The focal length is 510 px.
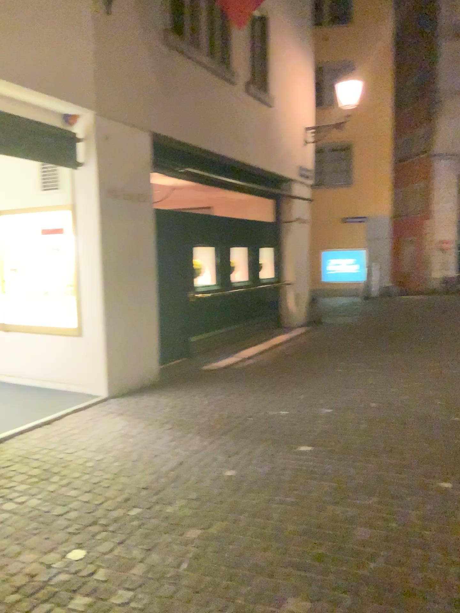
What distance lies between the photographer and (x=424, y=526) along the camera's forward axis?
2.84 metres

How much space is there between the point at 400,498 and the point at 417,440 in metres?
1.02

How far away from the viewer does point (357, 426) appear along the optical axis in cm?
448

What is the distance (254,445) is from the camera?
13.9ft

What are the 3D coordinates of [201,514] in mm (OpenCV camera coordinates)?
(-170, 1317, 3117)

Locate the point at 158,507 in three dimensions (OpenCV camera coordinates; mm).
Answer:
(-453, 1330, 3256)

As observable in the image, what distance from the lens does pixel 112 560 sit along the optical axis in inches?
106

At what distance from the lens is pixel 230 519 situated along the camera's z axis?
9.92 ft

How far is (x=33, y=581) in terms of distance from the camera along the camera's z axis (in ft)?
8.42

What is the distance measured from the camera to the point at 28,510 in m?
3.26

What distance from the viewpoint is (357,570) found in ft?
8.11

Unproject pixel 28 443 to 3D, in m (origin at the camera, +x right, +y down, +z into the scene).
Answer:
(-1.71, 1.22, 4.35)

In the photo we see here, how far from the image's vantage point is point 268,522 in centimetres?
296

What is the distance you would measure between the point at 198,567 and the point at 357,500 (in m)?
1.13
